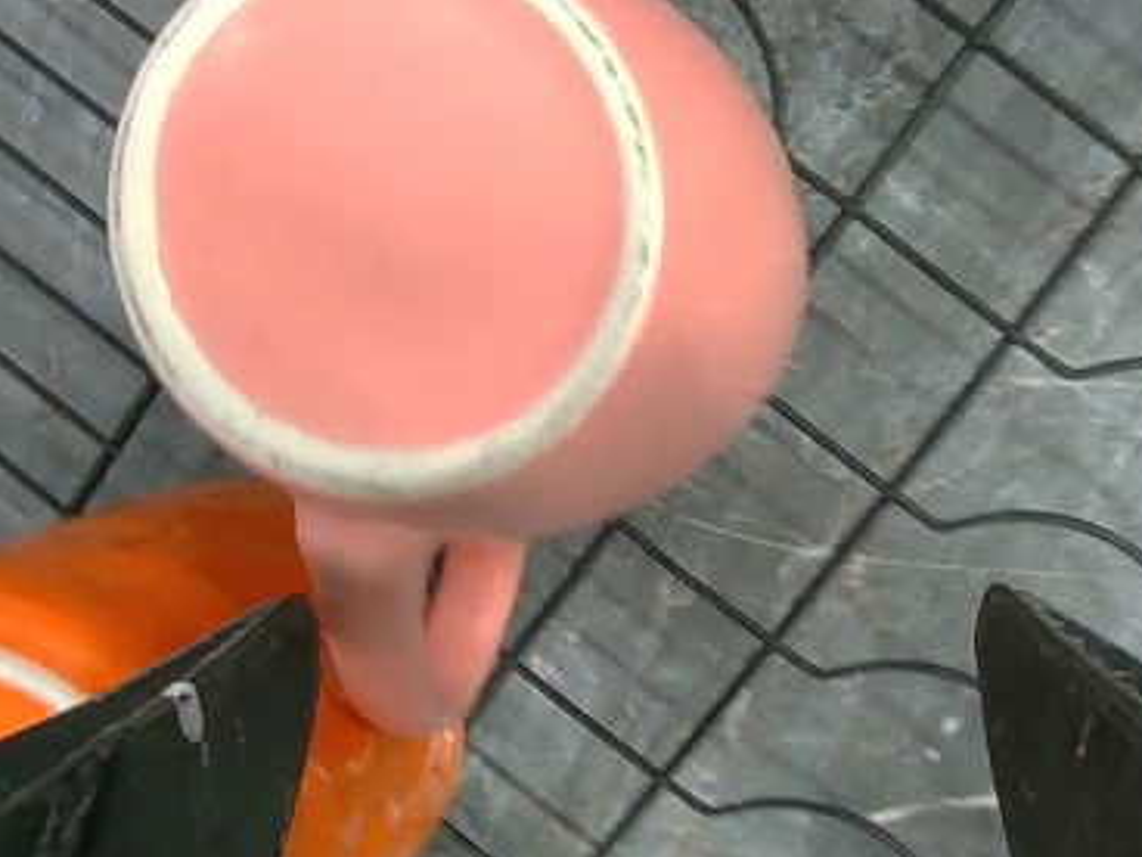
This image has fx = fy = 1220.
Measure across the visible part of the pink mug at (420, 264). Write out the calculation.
Physical size ≈ 7.4 cm
Opposite edges: (171, 22), (657, 493)
Apparent size = √((657 − 171)² + (493 − 22)²) = 677 px
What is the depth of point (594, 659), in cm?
25.7
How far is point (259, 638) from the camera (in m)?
0.129
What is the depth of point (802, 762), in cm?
25.3
